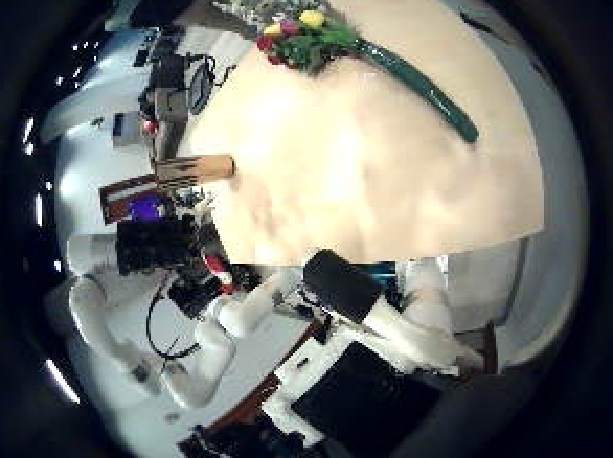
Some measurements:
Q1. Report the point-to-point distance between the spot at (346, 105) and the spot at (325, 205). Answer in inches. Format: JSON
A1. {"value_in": 10.0}

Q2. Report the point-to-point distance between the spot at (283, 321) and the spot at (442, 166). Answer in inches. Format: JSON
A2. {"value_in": 93.4}

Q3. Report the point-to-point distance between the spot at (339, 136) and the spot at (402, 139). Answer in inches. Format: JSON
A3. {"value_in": 5.5}

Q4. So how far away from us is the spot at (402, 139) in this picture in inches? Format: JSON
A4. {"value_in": 10.6}

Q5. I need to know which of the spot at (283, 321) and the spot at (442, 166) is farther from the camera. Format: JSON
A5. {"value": "spot at (283, 321)"}

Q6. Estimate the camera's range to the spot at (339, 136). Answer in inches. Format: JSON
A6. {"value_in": 13.2}

